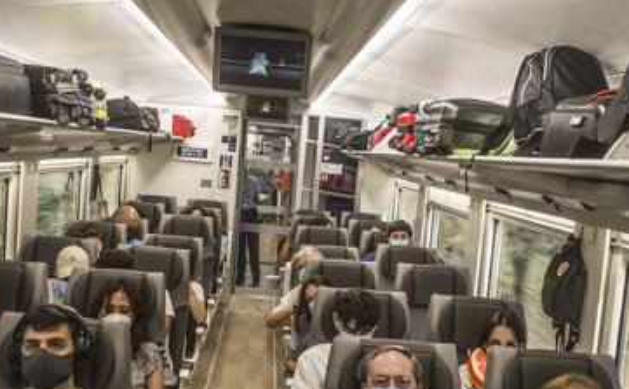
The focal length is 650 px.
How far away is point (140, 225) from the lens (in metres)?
7.03

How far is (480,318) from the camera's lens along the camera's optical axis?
3.84m

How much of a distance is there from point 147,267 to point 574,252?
9.80 ft

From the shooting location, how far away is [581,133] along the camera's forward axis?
2.54 m

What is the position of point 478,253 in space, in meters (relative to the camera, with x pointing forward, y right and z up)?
(6.17, 1.54, -0.56)

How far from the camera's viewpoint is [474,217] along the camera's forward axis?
6.31m

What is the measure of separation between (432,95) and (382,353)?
4735 mm

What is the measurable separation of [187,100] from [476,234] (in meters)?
5.94

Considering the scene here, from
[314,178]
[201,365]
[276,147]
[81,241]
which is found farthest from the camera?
[314,178]

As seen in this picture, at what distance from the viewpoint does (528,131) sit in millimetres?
3401

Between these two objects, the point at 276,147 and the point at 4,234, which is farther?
the point at 276,147

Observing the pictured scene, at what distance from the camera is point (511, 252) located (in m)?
5.97

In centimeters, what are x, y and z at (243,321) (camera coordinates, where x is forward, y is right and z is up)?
(816, -90, -160)

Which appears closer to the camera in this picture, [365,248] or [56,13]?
[56,13]

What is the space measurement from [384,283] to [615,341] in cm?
235

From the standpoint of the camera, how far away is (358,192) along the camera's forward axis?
1105 cm

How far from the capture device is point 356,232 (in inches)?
322

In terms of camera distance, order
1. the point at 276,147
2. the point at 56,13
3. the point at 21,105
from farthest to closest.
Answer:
the point at 276,147 > the point at 56,13 > the point at 21,105

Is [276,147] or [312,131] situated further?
[312,131]

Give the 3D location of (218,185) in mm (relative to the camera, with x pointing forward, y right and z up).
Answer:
(10540, -1559, 142)

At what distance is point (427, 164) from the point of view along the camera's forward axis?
5.60 metres

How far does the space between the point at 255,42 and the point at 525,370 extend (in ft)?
12.4

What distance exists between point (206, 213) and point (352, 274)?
402 centimetres
